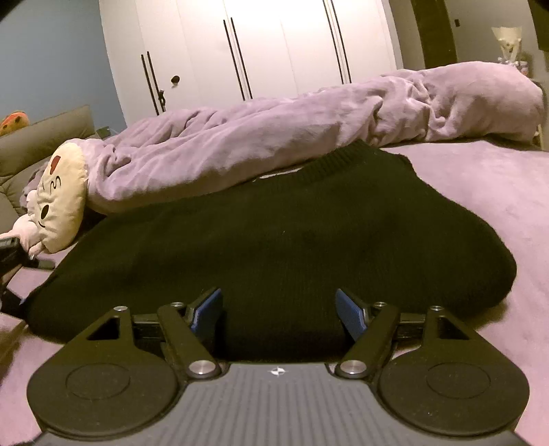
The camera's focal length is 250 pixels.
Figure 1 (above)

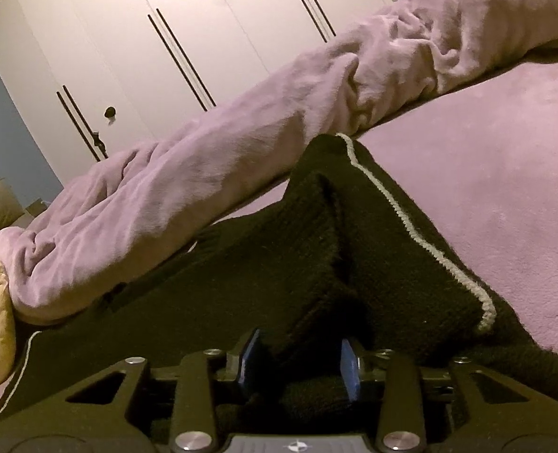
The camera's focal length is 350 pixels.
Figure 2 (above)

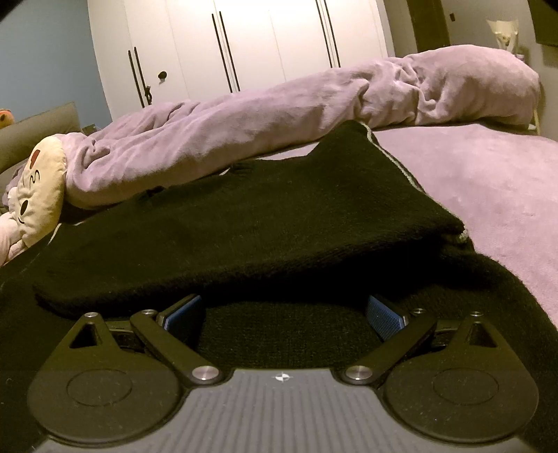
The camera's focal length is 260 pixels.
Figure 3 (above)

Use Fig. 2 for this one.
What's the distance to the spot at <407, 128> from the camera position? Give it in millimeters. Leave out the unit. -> 367
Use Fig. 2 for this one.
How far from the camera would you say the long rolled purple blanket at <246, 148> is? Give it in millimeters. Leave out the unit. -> 438
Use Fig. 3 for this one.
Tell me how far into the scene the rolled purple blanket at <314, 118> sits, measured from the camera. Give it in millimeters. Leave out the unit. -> 430
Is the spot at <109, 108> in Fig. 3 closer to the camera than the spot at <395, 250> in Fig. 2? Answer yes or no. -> No.
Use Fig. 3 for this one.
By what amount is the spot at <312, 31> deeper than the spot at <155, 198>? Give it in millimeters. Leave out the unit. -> 1138
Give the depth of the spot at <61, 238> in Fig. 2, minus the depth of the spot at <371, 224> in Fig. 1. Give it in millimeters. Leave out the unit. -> 379
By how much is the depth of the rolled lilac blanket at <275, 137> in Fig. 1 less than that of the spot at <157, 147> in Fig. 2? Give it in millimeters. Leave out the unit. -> 406
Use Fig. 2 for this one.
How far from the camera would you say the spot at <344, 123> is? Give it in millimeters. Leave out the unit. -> 446
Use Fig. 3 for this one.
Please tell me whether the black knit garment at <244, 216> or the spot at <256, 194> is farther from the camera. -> spot at <256, 194>
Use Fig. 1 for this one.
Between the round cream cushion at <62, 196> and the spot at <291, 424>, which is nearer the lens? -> spot at <291, 424>
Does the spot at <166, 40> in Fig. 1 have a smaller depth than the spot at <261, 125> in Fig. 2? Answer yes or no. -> No.
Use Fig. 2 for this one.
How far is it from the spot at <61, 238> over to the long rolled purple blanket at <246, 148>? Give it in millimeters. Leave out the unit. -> 389
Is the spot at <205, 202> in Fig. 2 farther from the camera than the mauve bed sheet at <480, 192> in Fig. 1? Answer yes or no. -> Yes.
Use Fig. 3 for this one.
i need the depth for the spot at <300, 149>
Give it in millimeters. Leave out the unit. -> 434
